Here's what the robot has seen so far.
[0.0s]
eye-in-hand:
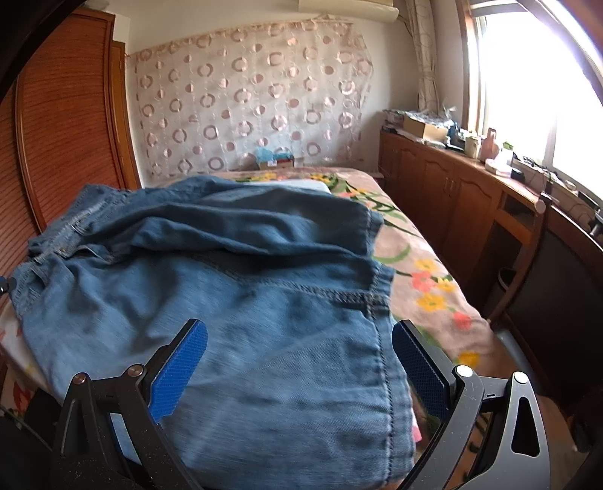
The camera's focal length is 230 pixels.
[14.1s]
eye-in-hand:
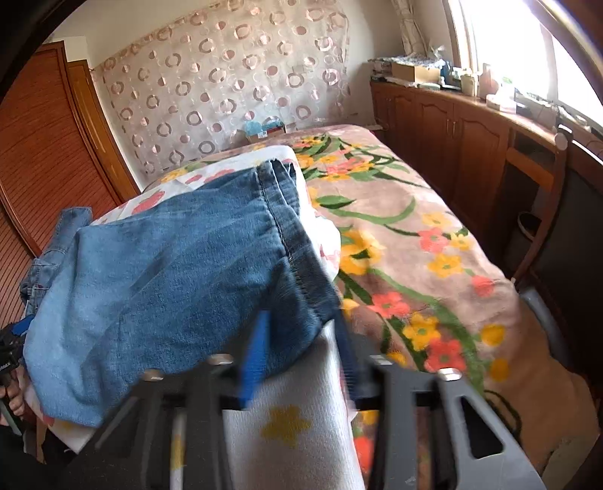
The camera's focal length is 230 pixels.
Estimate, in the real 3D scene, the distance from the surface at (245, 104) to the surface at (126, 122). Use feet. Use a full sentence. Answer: The distance separating the surface at (245, 104) and the surface at (126, 122) is roughly 3.9 feet.
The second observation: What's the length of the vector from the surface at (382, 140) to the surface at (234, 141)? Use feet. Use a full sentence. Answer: The segment joining the surface at (382, 140) and the surface at (234, 141) has a length of 4.2 feet.
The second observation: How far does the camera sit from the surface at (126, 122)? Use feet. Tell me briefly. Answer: The depth at the surface at (126, 122) is 5.1 feet.
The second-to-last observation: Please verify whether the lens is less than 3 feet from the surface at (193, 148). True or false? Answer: false
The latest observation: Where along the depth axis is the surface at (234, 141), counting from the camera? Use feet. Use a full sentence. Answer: From where the picture was taken, the surface at (234, 141) is about 6.2 feet away.
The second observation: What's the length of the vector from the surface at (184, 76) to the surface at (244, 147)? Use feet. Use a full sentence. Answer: The actual distance between the surface at (184, 76) and the surface at (244, 147) is close to 3.4 feet.
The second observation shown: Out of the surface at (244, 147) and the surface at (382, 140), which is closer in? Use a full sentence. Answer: Looking at the surface at (244, 147) and the surface at (382, 140), the camera sits closer to the surface at (244, 147).
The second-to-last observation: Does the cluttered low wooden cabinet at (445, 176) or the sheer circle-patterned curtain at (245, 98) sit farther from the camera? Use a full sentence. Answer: Given the cluttered low wooden cabinet at (445, 176) and the sheer circle-patterned curtain at (245, 98), the farther one from the lens is the sheer circle-patterned curtain.
